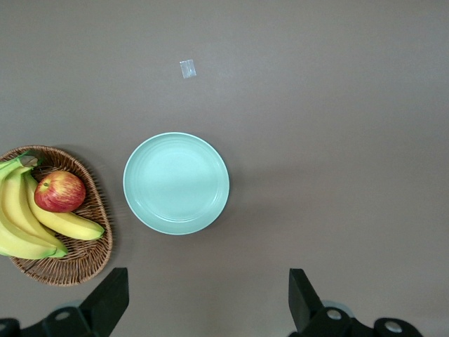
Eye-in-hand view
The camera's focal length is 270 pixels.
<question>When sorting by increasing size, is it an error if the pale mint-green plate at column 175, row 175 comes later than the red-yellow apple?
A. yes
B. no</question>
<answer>B.</answer>
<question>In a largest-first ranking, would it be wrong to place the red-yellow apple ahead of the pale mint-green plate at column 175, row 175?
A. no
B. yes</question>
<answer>B.</answer>
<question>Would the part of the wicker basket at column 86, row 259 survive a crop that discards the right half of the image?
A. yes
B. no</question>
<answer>A.</answer>
